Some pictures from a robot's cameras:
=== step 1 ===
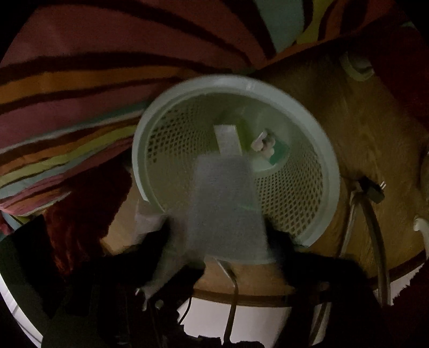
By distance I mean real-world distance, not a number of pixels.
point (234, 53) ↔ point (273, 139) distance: 0.235 meters
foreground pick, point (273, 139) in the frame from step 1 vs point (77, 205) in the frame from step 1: point (77, 205) in the frame from step 1
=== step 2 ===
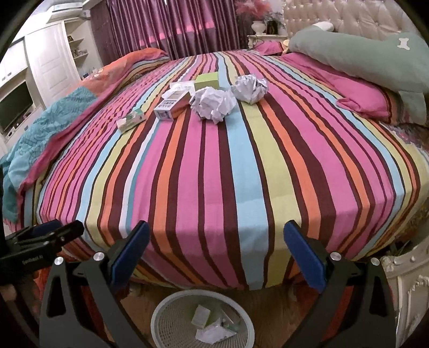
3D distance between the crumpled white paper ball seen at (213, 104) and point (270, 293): 0.591 meters
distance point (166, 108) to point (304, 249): 0.322 meters
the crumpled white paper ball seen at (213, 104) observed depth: 0.252 meters
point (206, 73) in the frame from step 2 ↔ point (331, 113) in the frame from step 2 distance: 0.505 meters
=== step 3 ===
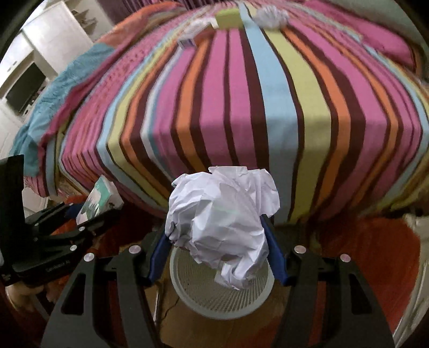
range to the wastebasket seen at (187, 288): 0.340 meters
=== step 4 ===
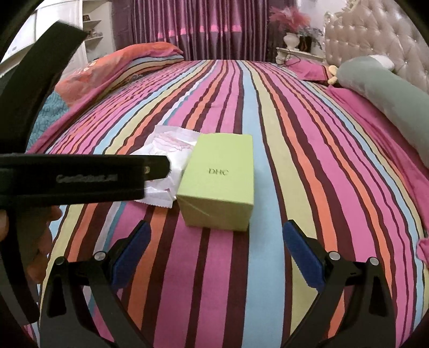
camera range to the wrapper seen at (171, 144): 0.182 meters
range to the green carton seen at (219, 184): 0.120 meters
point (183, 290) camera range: 0.106 meters
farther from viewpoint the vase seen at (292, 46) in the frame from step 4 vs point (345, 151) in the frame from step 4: the vase seen at (292, 46) in the frame from step 4
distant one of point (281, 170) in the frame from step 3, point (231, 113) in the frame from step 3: point (281, 170) in the frame from step 3
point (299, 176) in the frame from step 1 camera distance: 0.229 meters
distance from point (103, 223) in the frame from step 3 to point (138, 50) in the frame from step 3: 0.621 meters
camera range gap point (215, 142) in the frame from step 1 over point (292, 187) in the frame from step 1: 0.096 meters
